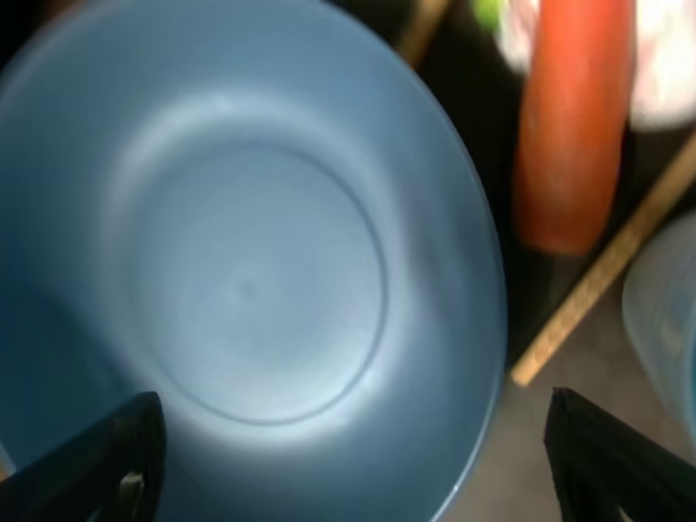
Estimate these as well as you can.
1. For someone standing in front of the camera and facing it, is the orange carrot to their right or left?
left
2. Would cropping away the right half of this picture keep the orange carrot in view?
no
